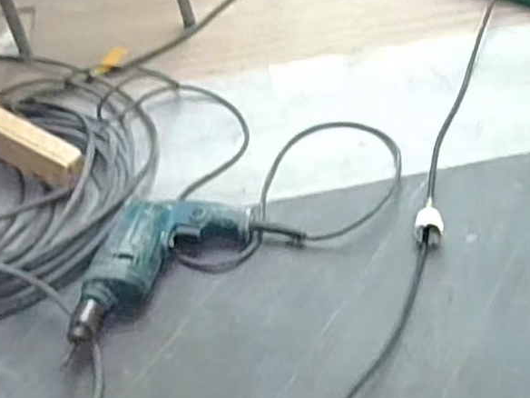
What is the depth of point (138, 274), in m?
0.775
